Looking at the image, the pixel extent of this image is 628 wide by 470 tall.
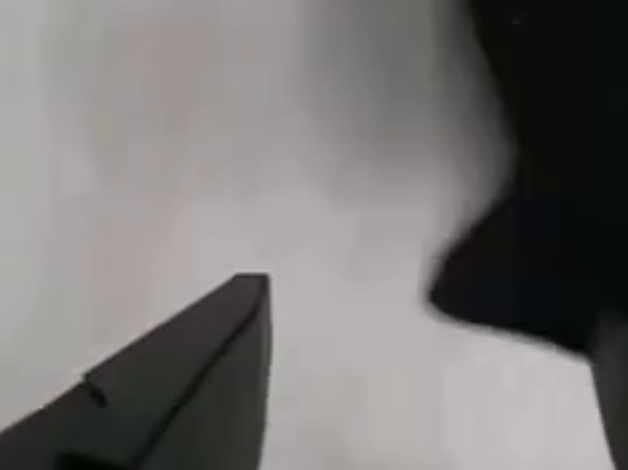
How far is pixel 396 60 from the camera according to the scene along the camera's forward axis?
15.5 cm

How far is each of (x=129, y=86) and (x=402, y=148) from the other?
5.1 centimetres

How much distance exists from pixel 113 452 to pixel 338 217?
0.104 meters

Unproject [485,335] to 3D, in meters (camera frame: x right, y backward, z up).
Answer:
(0.034, -0.174, -0.020)

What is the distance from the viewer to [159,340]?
0.283 feet

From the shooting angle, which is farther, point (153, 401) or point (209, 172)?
point (209, 172)

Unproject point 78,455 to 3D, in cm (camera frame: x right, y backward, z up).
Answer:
(-1.7, -6.4, -1.6)

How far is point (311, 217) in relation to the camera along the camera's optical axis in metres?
0.164

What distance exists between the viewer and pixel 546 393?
0.180 m

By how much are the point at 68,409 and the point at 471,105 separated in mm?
106

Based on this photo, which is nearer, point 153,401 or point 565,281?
point 153,401

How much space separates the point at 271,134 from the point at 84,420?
96 millimetres

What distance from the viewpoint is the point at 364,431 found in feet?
0.594

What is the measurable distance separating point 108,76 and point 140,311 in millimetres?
46

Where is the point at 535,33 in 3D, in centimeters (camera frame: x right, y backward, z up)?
(4.0, -15.3, 3.7)

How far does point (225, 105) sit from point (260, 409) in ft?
0.237

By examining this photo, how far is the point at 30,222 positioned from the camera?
0.163 metres

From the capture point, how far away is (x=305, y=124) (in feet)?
0.519

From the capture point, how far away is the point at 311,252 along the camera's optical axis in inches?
6.56

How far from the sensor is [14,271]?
0.545ft
